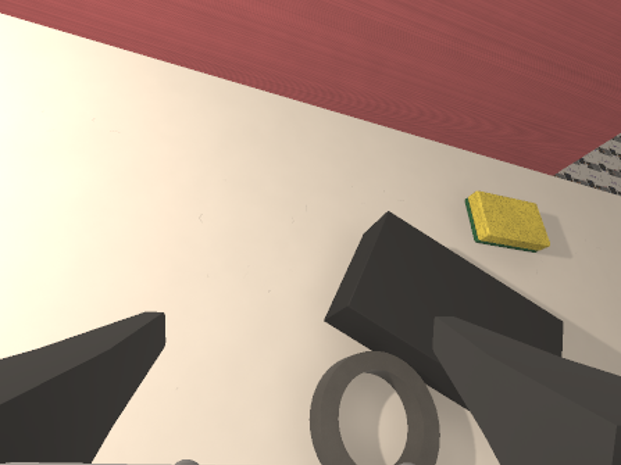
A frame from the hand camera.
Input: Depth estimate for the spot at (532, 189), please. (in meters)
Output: 0.545 m
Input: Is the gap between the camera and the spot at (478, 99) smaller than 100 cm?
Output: yes
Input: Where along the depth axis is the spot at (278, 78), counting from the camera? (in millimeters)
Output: 724 mm
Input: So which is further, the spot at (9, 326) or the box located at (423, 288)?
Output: the box located at (423, 288)
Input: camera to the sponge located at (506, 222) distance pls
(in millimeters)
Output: 455 mm
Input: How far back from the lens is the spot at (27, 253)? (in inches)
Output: 11.2 in
